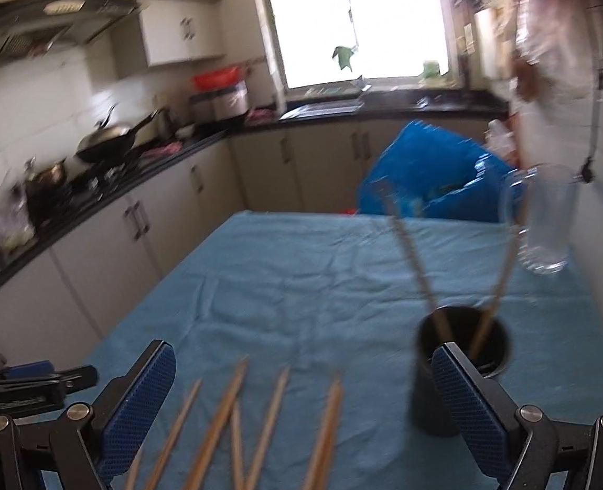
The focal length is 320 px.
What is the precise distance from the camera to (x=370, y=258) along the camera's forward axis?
1.647 feet

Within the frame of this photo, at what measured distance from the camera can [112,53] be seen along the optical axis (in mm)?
1390

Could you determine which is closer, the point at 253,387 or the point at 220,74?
the point at 253,387

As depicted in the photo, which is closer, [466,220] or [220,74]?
[466,220]

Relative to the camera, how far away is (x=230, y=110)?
62.99 inches

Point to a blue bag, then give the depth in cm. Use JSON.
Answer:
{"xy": [435, 178], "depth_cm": 79.0}

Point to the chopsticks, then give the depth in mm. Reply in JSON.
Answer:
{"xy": [264, 446], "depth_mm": 260}

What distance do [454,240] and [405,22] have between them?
1.75 metres

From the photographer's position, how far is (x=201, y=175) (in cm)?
151.6

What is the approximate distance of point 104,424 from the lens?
6.2cm

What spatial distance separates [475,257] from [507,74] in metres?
0.73

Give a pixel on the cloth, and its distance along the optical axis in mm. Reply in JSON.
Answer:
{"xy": [309, 278], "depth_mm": 486}

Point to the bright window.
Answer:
(351, 5)

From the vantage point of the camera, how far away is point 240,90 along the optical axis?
1622 millimetres

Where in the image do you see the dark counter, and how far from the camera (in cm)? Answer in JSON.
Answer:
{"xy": [110, 183], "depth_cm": 113.9}

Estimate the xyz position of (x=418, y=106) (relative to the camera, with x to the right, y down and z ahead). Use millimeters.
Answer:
(543, -649, 1336)

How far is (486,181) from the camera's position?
57.8 centimetres

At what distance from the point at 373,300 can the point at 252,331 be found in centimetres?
16.5

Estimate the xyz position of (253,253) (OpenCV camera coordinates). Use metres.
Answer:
(-0.087, 0.015, 0.577)

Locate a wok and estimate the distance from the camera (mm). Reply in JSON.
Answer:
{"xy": [107, 144], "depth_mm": 1162}

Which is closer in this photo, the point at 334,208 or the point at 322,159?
the point at 322,159

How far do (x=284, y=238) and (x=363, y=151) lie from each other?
1.03 metres

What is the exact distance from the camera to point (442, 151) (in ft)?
2.46
